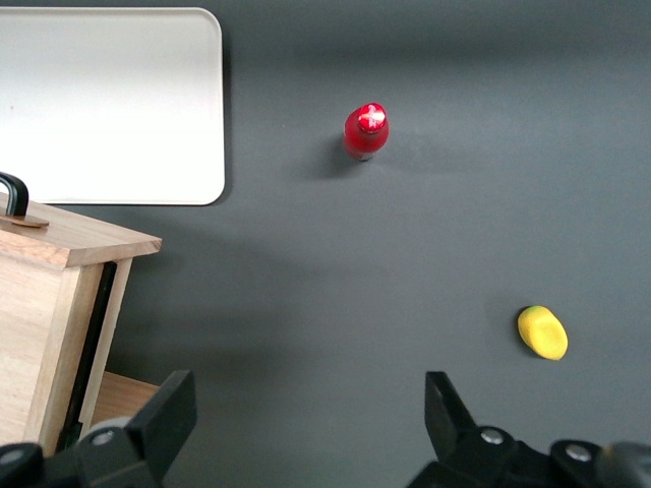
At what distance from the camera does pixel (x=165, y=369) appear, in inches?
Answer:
About 23.6 in.
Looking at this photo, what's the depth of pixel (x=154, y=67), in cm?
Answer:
About 55.3 cm.
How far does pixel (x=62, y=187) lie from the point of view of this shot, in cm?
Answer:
About 57.1 cm.
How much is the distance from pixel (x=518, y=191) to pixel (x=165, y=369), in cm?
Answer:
About 59.4 cm.
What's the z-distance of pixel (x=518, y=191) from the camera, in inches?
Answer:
About 22.4 in.
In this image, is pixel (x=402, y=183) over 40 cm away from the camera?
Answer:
Yes.
